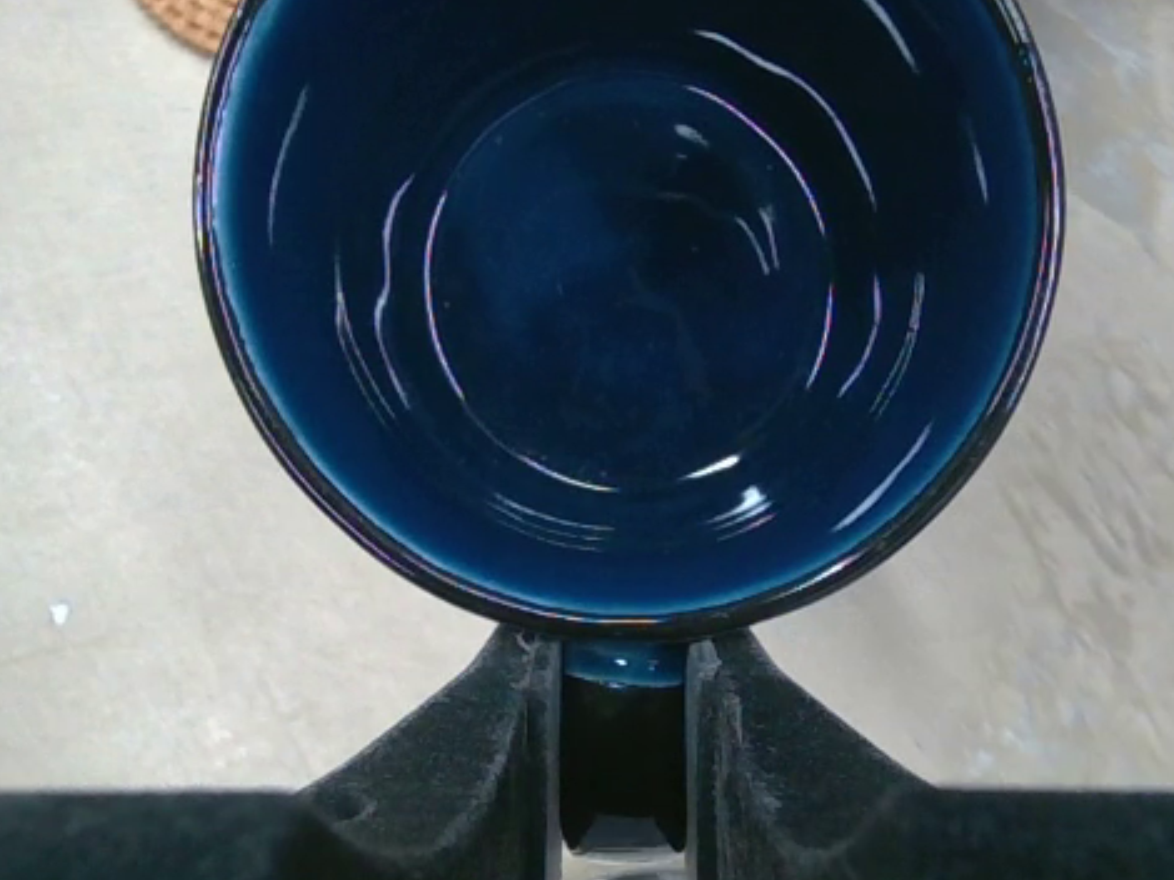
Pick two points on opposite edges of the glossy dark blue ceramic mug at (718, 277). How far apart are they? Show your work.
Real size ≈ 8.9 cm
Edges: (206, 277), (1055, 277)
Size in the image = 1055 - 206 = 849 px
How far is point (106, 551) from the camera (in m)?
0.31
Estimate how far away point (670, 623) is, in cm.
11.6
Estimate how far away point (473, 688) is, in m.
0.10
